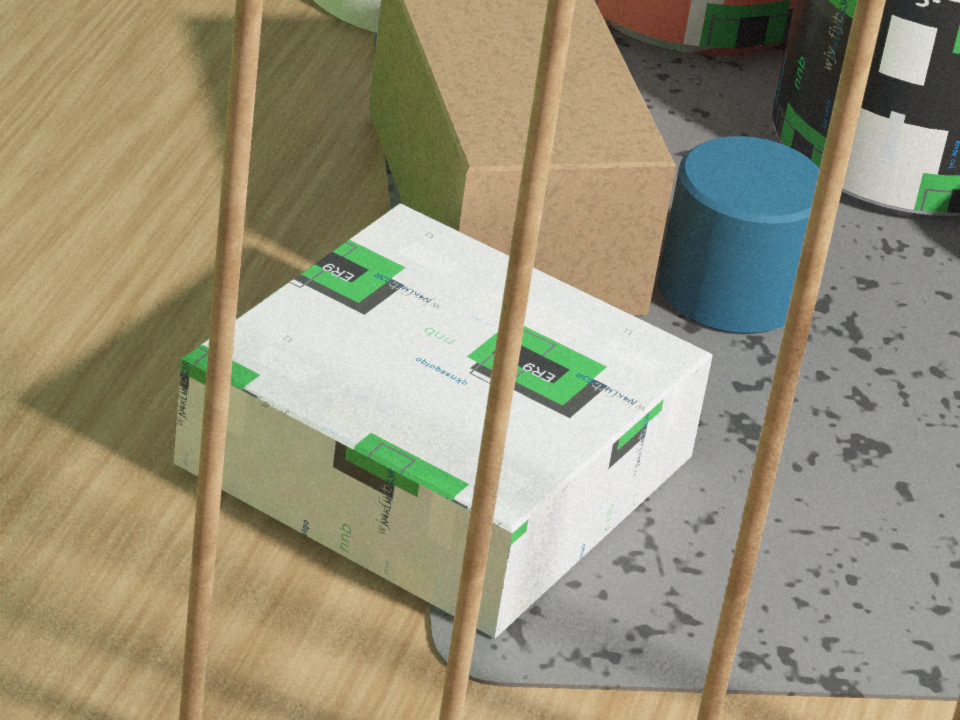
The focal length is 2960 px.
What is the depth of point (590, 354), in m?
0.644
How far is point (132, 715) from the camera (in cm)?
58.4
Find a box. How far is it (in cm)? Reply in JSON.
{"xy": [407, 409], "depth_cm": 62.1}
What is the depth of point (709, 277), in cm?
70.1
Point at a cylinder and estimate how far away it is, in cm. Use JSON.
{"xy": [737, 233], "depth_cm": 69.1}
